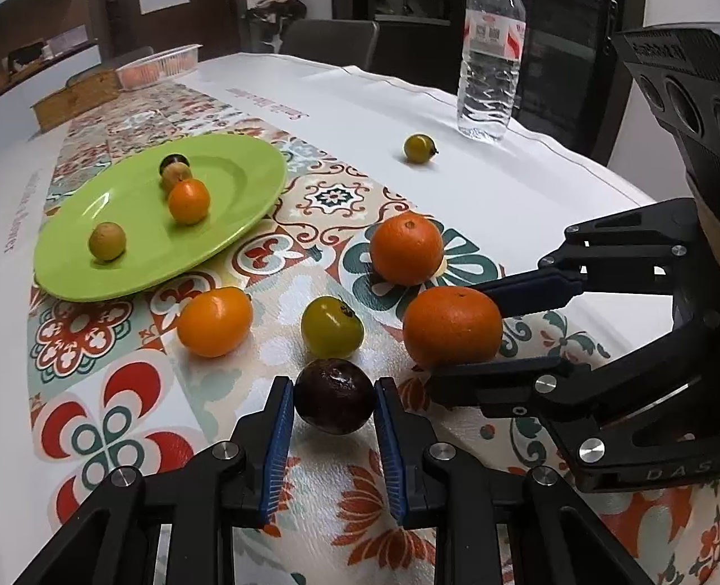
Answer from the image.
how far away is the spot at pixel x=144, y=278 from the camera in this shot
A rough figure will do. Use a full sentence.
The image puts the spot at pixel x=144, y=278 at a depth of 6 inches.
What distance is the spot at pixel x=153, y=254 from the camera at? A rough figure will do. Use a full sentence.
Along the camera's viewing axis, the spot at pixel x=153, y=254 is 8 inches out.
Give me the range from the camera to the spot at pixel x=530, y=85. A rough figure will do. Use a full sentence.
Relative to the camera, the spot at pixel x=530, y=85 sits at a depth of 41 inches.
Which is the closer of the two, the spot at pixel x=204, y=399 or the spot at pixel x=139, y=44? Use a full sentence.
Between the spot at pixel x=139, y=44 and the spot at pixel x=204, y=399, the nearer to the camera turns out to be the spot at pixel x=204, y=399.
